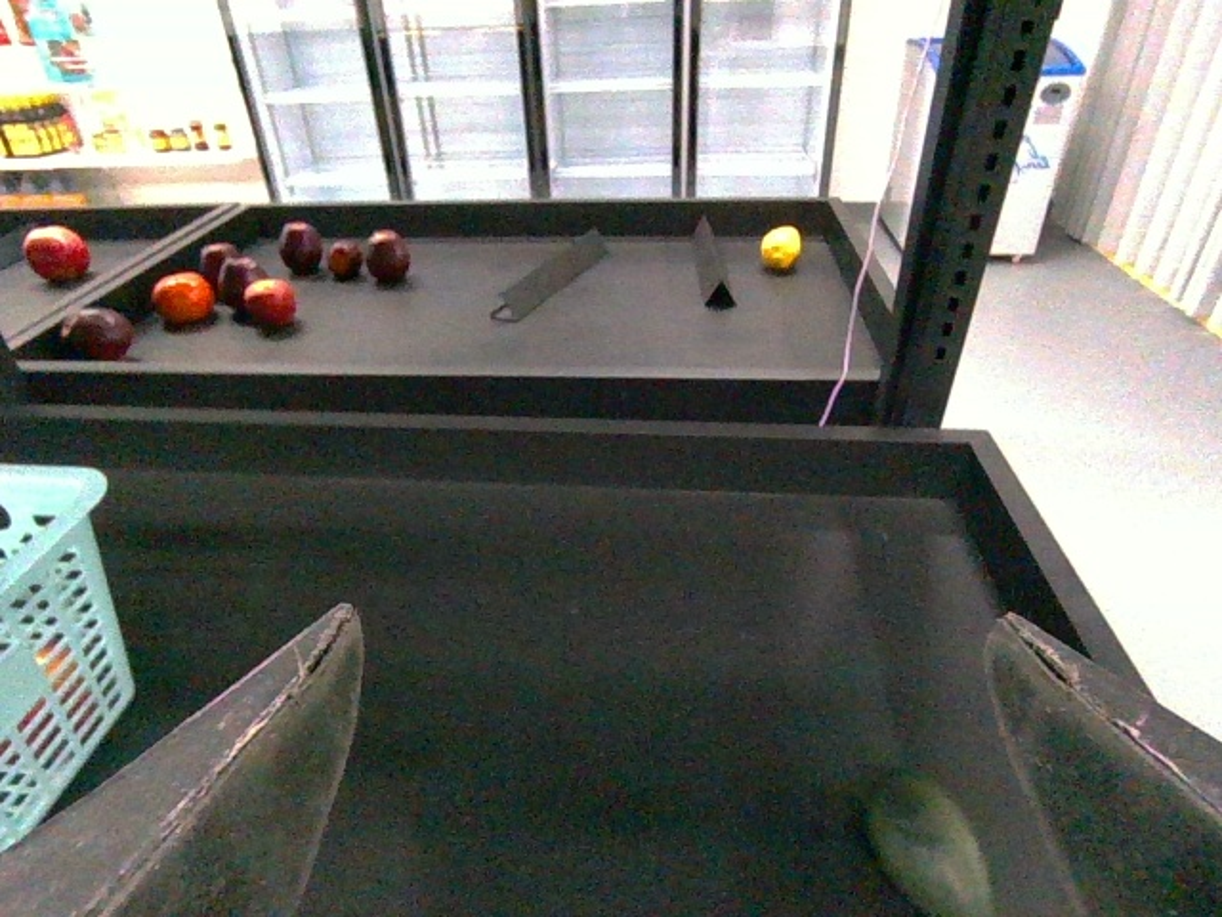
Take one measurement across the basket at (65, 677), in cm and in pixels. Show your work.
Actual size: about 21.2 cm
Opposite edges: (66, 469), (66, 786)
Apparent size = 786 - 469 = 317 px
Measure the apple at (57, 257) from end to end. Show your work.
Actual size: about 10.1 cm
Opposite edges: (57, 226), (57, 281)
Apparent size = 281 - 226 = 55 px
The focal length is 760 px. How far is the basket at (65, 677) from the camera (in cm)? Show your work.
Depth = focal length * actual size / apparent size = 760 * 21.2 / 317 = 50.8 cm
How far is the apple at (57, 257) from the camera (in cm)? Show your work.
Depth = focal length * actual size / apparent size = 760 * 10.1 / 55 = 139.6 cm
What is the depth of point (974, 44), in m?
0.598
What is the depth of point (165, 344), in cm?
113.9
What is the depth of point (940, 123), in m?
0.635
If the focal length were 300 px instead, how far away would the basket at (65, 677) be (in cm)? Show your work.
Depth = focal length * actual size / apparent size = 300 * 21.2 / 317 = 20.1 cm
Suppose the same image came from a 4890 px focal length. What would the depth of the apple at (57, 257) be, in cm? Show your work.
Depth = focal length * actual size / apparent size = 4890 * 10.1 / 55 = 898.0 cm
